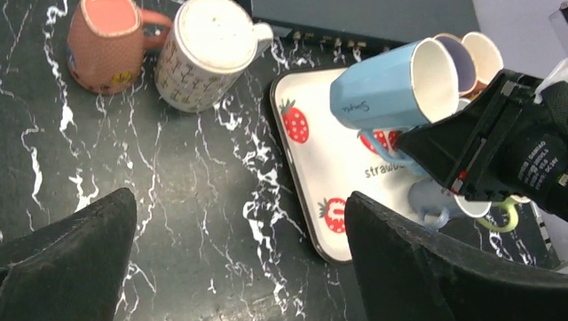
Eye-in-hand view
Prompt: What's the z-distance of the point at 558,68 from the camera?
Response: 10.9 inches

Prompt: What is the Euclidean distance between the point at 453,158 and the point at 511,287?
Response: 11.3 inches

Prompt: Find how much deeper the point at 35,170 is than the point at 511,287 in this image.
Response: 11.9 inches

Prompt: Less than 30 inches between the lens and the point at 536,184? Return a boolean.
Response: True

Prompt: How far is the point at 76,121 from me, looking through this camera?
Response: 15.5 inches

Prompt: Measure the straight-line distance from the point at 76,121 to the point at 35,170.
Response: 2.6 inches

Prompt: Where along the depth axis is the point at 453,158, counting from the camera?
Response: 12.9 inches

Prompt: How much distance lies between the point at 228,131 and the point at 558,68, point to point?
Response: 12.9 inches

